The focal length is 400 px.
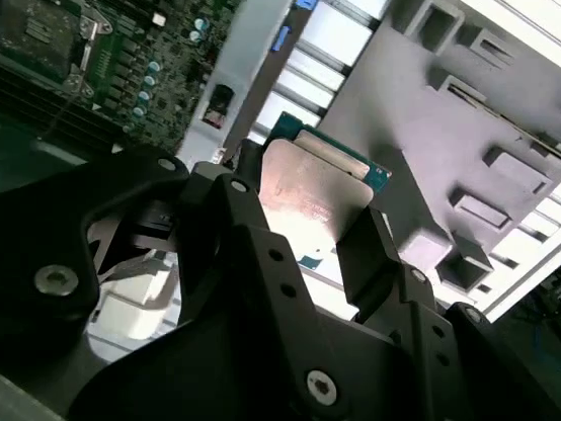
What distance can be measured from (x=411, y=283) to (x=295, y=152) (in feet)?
0.197

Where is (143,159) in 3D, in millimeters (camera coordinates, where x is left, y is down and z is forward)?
(36, -14, 107)

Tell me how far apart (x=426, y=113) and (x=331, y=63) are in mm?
91

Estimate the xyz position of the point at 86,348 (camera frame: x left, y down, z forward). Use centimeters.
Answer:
(3.3, 2.3, 6.7)

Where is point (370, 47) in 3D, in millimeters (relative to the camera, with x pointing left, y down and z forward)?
(-70, -128, 316)

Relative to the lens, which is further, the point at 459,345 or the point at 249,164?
the point at 249,164

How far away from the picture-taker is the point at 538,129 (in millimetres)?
339

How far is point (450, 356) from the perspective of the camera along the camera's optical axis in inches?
3.46

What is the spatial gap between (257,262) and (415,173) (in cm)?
31.5

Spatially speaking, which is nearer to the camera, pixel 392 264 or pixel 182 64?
pixel 392 264

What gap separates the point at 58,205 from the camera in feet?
0.258

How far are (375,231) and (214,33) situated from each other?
0.232m

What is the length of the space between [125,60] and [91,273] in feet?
0.960

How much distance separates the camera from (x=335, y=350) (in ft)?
0.265

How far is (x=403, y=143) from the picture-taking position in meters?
0.354

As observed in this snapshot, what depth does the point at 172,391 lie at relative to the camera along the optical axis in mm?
61

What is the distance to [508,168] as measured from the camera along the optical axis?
13.60 inches

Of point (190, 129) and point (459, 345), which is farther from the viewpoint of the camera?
point (190, 129)

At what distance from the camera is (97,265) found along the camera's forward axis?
3.64 inches

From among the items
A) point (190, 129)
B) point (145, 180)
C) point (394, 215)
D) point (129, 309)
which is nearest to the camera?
point (145, 180)

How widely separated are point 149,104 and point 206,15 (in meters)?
0.086

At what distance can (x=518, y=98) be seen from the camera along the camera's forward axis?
328mm

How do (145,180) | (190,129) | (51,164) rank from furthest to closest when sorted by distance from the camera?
(51,164) > (190,129) > (145,180)
